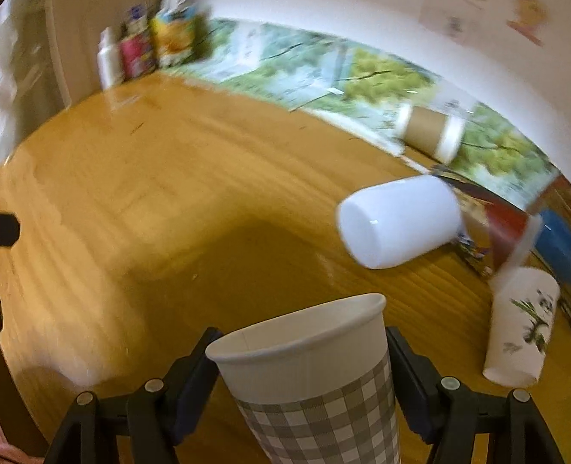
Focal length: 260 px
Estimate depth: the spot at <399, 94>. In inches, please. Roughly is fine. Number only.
13
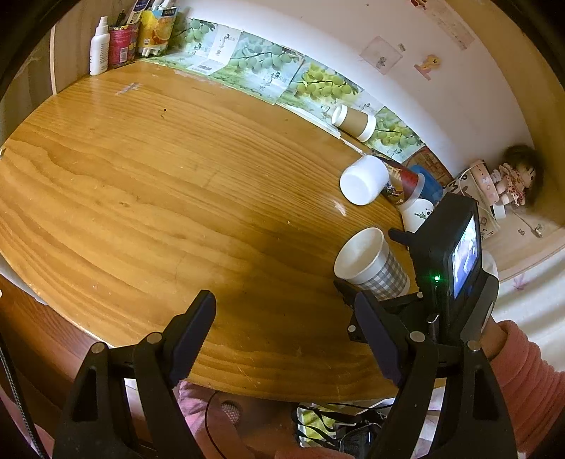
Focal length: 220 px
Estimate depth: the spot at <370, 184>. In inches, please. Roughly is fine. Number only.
11
